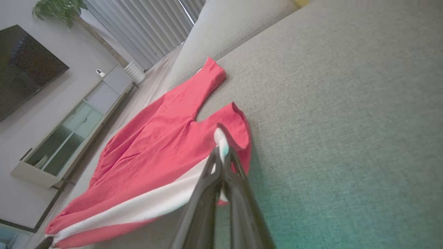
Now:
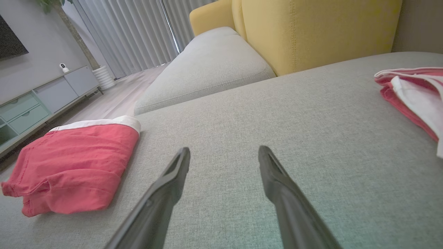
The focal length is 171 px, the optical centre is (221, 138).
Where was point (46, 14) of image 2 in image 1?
[71, 28]
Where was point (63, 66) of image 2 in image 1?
[99, 72]
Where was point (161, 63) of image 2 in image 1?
[180, 42]
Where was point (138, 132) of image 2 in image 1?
hidden
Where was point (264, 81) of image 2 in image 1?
[286, 17]
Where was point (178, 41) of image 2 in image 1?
[191, 12]
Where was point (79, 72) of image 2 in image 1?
[113, 73]
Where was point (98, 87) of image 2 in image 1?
[133, 82]
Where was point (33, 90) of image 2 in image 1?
[83, 99]
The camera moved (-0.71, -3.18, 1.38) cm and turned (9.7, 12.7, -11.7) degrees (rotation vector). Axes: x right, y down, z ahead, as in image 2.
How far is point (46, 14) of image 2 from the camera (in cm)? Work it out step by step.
Match in image 1: (71, 28)
Lens distortion: too large to triangulate
Depth ≈ 237.2 cm
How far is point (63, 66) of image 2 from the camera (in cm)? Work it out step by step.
Match in image 1: (99, 72)
Lens distortion: too large to triangulate
Depth ≈ 248.6 cm
